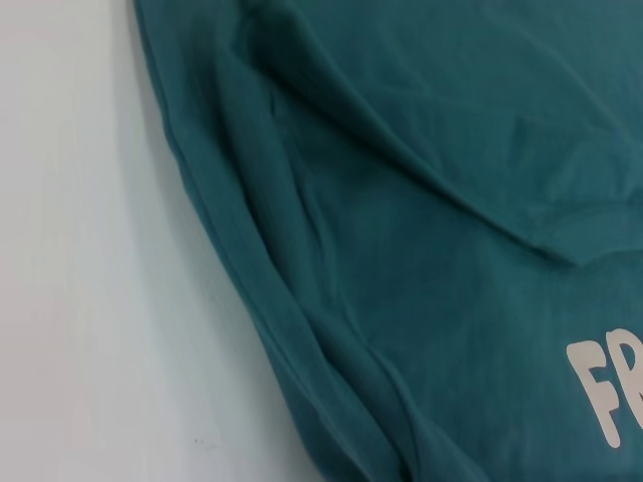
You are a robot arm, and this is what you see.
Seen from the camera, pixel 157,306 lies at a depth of twenty centimetres.
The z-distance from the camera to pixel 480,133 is thirty-two centimetres.
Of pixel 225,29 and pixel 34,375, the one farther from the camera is pixel 225,29.
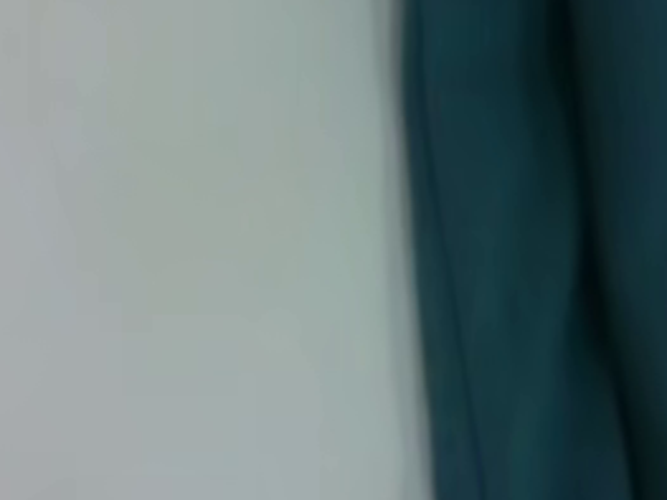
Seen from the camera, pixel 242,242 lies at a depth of twenty-one centimetres.
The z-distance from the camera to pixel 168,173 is twenty-one centimetres.
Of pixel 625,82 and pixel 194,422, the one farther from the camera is pixel 625,82.
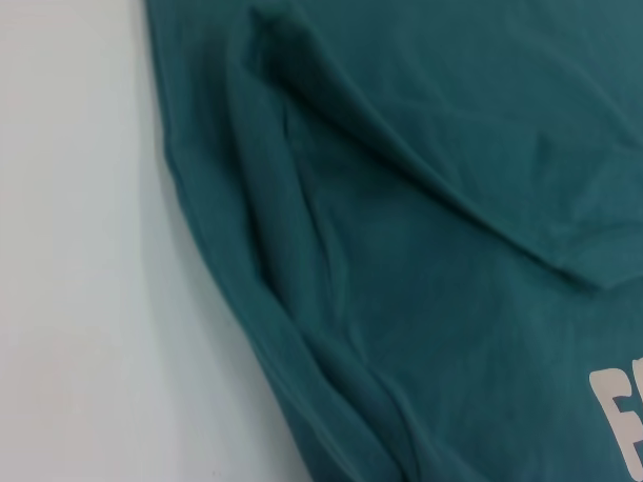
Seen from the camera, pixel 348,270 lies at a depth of twenty-three centimetres.
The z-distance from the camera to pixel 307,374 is twenty-one centimetres.
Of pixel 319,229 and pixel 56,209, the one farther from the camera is pixel 319,229.
